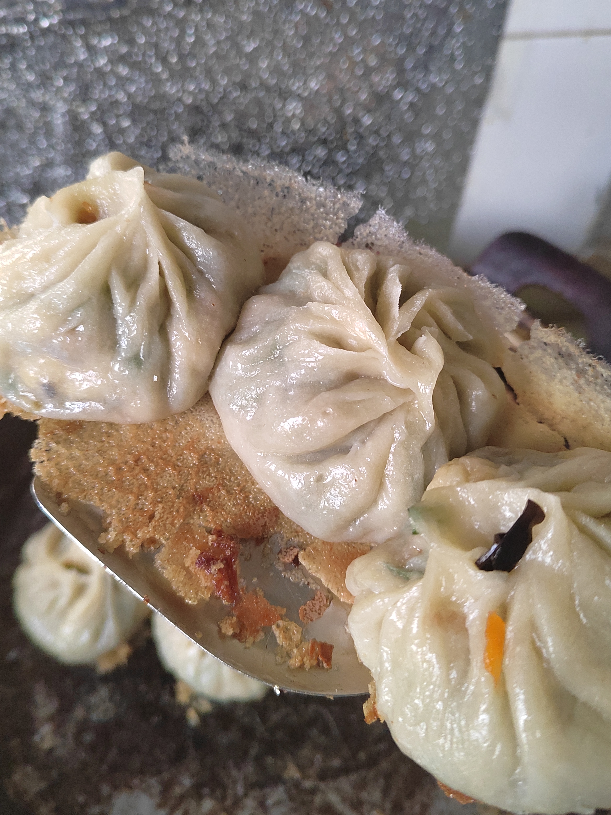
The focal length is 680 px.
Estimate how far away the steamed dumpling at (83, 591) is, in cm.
31.4
